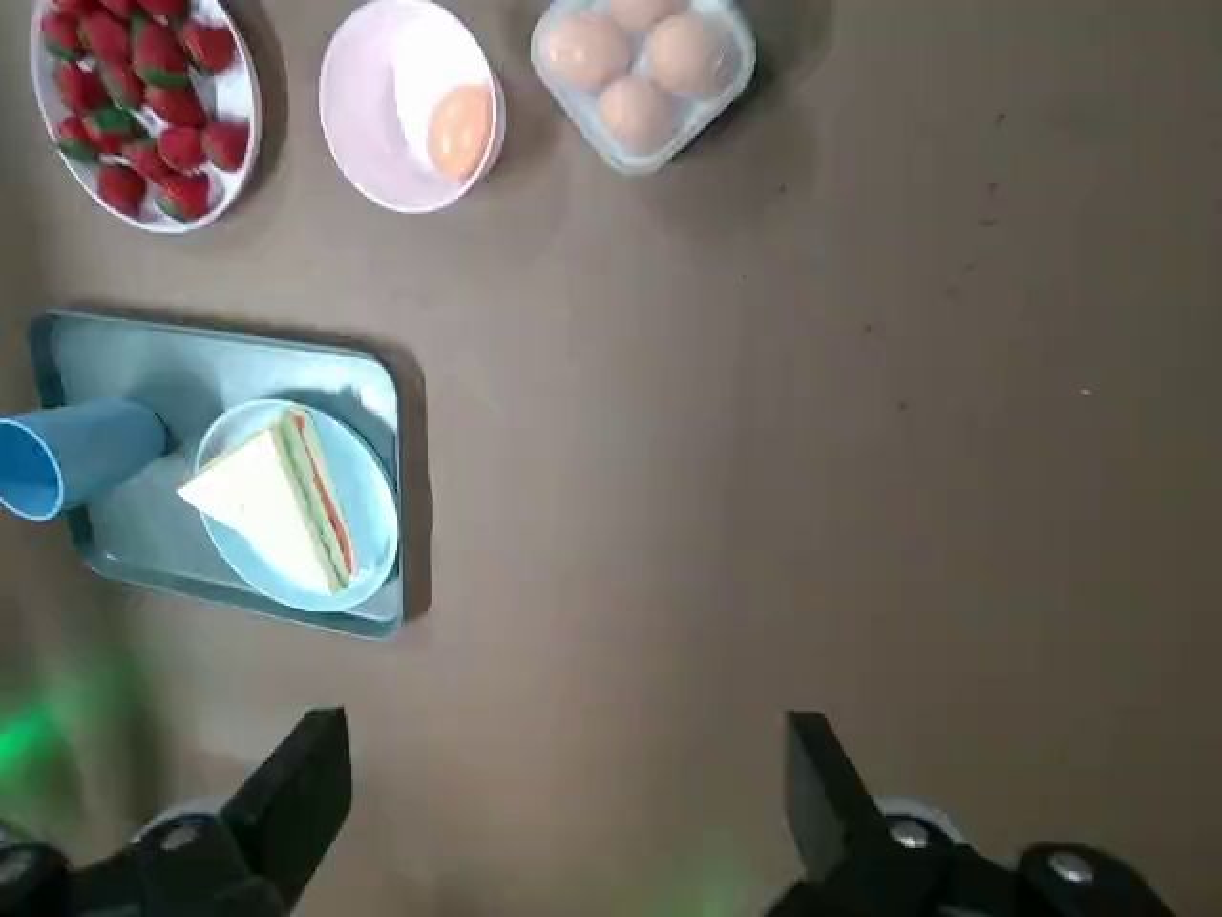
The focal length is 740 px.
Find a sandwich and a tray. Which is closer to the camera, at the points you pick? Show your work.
Sandwich: at (270, 488), depth ≈ 54.0 cm
Tray: at (138, 535), depth ≈ 67.2 cm
Depths: 54.0 < 67.2
Answer: sandwich
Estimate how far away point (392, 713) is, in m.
0.673
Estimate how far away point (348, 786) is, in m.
0.140
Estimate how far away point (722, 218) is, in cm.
46.2
